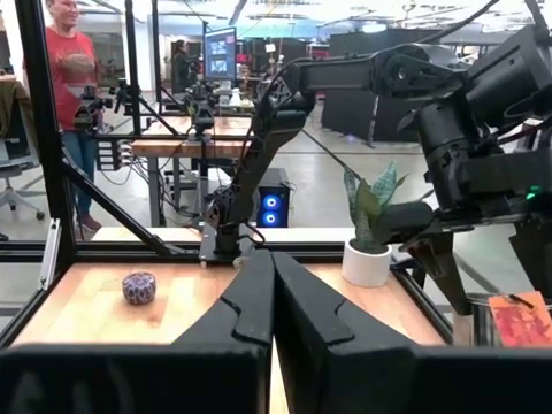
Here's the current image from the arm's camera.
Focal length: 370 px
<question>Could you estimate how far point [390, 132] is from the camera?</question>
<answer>I'd estimate 5.73 m.</answer>
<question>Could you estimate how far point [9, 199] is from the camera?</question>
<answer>I'd estimate 2.95 m.</answer>
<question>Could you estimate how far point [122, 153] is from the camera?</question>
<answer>I'd estimate 2.04 m.</answer>
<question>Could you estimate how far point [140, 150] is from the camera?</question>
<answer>I'd estimate 1.94 m.</answer>
